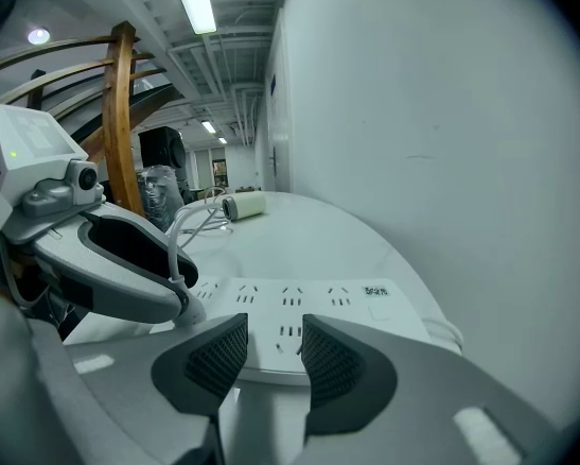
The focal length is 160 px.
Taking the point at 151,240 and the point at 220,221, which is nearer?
the point at 151,240

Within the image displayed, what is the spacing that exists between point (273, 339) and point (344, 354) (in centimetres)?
6.1

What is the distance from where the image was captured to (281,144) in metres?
1.225

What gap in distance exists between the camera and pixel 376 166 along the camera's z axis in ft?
1.098

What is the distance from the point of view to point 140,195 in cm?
111.3

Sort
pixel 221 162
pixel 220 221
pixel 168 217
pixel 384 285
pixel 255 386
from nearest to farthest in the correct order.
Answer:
pixel 255 386
pixel 384 285
pixel 220 221
pixel 168 217
pixel 221 162

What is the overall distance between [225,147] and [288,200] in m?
3.570

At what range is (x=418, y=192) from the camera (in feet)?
0.800

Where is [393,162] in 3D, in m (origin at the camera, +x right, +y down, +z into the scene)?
(0.210, -0.140, 0.287)

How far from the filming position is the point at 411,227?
26.5 cm

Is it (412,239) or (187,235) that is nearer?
(412,239)

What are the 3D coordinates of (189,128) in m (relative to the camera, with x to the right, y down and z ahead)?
(-2.286, -2.441, 2.993)

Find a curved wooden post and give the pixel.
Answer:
[124,107]

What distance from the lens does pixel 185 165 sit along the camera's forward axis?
2.192 metres

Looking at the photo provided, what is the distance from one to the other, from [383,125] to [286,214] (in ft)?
1.077

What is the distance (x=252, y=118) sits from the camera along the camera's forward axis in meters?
3.028

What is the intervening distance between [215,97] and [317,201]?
2879 mm

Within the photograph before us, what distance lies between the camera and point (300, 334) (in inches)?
4.23
